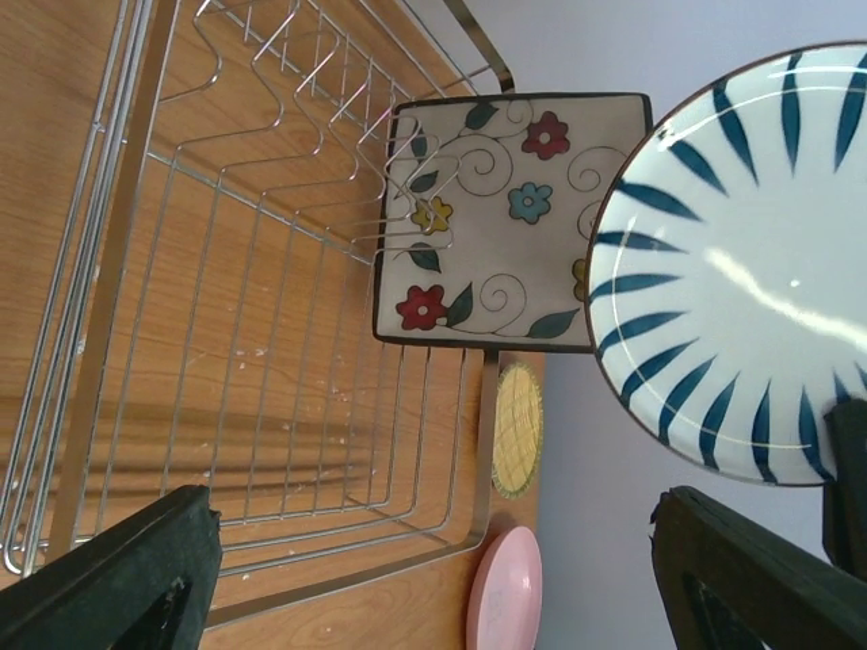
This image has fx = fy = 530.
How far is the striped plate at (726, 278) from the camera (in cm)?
25.0
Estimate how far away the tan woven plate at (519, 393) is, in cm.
69.6
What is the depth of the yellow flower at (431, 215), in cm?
44.4
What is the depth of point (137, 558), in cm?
7.0
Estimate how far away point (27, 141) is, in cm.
25.1
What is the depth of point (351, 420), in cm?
44.6
